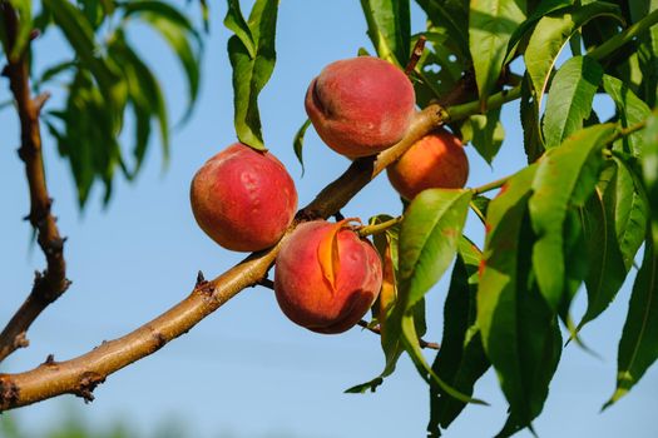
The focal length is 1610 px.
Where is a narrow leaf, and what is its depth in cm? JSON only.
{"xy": [560, 195], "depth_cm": 86.2}
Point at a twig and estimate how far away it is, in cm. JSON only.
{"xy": [379, 332], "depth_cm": 114.7}
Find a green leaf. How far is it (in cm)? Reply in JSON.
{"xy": [428, 264], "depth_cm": 90.3}
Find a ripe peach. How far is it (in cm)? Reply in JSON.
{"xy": [326, 277], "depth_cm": 107.7}
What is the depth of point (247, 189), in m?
1.090
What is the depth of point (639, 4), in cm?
117.2
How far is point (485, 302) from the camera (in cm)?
88.4
